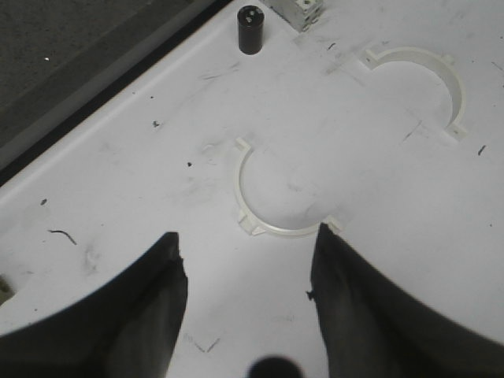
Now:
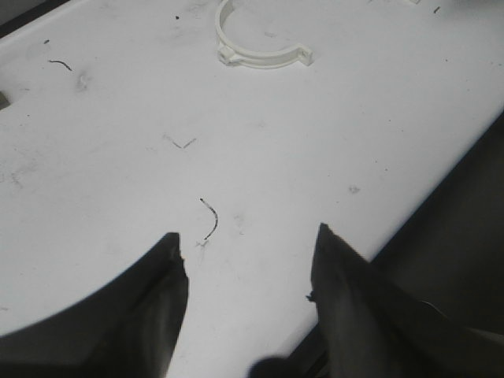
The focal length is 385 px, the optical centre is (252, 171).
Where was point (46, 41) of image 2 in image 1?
[44, 201]
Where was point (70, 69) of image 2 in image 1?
[74, 242]
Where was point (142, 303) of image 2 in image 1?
on the gripper
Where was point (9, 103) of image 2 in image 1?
[11, 293]
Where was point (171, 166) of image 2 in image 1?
out of view
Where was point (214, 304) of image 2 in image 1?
out of view
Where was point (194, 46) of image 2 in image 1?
[211, 206]
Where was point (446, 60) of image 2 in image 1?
[489, 225]
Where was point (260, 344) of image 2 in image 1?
out of view
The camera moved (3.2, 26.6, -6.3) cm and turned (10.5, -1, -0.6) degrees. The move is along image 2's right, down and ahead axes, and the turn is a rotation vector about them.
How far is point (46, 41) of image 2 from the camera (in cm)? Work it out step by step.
Match in image 1: (44, 201)
Lens distortion: small
Corrected for the turn = (44, 201) rotated by (-10.5, 1, 0.6) degrees = (46, 271)
Disparity in y = 271 − 41 = 230 px
Pixels from centre = 271 − 171 = 100 px
Depth = (focal length × move down − pixels from centre × move ahead) / disparity = (385 × 26.6 − 100 × (-6.3)) / 230 = (10241 − (-630)) / 230 = 10871 / 230 = 47.3 cm
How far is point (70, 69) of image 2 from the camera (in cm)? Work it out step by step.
Match in image 1: (74, 242)
Lens distortion: small
Corrected for the turn = (74, 242) rotated by (-10.5, 1, 0.6) degrees = (72, 316)
Disparity in y = 316 − 69 = 247 px
Pixels from centre = 316 − 171 = 145 px
Depth = (focal length × move down − pixels from centre × move ahead) / disparity = (385 × 26.6 − 145 × (-6.3)) / 247 = (10241 − (-913.5)) / 247 = 11154.5 / 247 = 45.2 cm
